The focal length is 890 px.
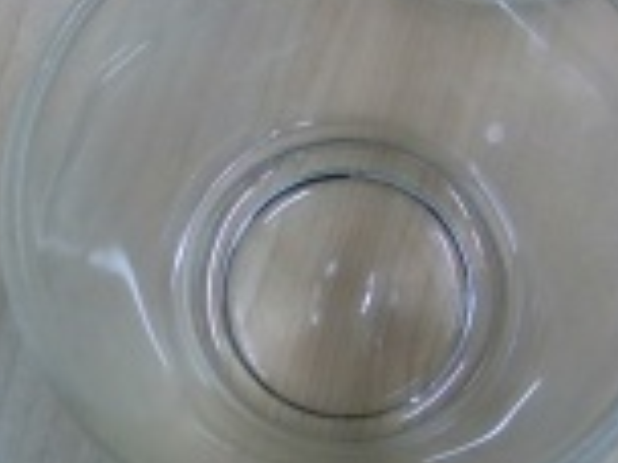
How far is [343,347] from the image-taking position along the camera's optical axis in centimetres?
17.2

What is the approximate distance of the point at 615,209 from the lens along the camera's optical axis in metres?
0.176

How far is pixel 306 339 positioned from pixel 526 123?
6.2 cm

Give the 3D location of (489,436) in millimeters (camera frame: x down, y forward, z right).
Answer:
(37, 166, 33)

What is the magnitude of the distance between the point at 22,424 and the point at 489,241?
9.8 centimetres

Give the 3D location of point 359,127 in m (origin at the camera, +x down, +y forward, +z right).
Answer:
(-0.021, 0.181, 0.010)

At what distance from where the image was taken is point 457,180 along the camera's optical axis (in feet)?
0.582

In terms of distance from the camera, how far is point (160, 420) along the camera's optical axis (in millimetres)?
169

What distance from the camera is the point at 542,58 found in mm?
183

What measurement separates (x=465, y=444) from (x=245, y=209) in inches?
2.41

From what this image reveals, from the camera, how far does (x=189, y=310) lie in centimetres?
17.4

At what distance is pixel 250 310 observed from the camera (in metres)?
0.174

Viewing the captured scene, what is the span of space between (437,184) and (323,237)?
0.082ft

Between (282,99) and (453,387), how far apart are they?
0.067 metres

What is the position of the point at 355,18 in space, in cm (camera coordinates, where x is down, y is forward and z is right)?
(-4.6, 18.7, 1.0)

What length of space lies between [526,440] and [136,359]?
2.93 inches

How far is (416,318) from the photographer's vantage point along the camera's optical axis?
0.173 meters

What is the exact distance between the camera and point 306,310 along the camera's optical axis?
0.174 m
